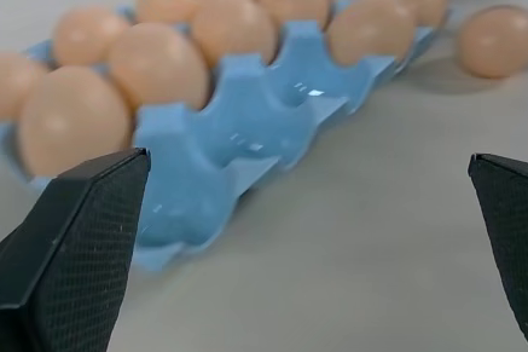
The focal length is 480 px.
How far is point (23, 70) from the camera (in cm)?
18.6
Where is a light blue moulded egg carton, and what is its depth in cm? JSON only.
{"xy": [266, 114], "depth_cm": 19.7}
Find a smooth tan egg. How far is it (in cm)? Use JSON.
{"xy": [75, 120], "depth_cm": 16.8}
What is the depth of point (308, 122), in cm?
19.4
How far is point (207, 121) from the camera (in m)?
0.186
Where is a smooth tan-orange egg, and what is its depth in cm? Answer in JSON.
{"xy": [499, 39], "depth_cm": 24.6}
